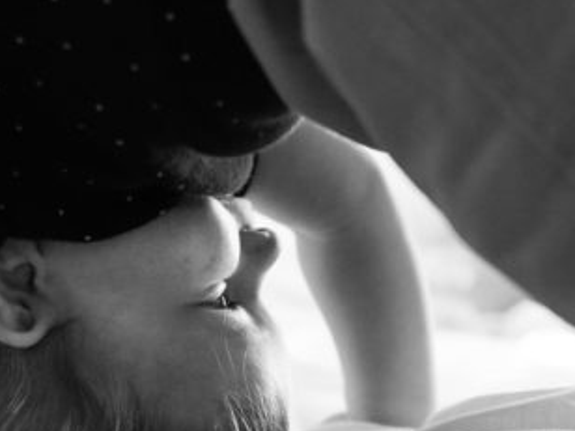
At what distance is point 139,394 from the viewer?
0.80 meters

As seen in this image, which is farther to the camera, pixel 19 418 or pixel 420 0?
pixel 19 418

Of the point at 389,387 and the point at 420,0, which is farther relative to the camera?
the point at 389,387

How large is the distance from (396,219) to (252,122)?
33cm

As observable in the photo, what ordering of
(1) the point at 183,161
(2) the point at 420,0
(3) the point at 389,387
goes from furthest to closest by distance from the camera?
(3) the point at 389,387, (1) the point at 183,161, (2) the point at 420,0

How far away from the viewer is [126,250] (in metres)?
0.82

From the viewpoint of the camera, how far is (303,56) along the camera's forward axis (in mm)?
583

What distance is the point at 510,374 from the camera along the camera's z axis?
123cm

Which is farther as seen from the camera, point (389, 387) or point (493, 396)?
point (389, 387)

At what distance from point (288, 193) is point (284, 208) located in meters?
0.01

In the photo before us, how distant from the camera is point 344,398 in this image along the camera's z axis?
1.15 meters

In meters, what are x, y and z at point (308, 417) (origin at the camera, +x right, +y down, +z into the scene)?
(0.02, 0.15, 1.09)

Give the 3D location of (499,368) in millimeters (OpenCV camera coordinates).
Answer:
(182, 132, 1252)

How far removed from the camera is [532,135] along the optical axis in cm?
46

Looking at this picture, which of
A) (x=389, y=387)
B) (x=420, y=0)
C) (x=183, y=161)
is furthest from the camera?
(x=389, y=387)

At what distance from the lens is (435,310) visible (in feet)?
5.12

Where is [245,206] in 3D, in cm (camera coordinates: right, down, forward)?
(-3, -1, 106)

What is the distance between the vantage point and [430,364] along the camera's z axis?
3.42 feet

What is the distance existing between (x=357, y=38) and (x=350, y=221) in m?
0.52

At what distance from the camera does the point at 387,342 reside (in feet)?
3.39

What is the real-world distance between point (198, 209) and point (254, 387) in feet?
0.35

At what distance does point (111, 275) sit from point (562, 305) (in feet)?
1.26

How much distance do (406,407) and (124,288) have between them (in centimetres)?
29
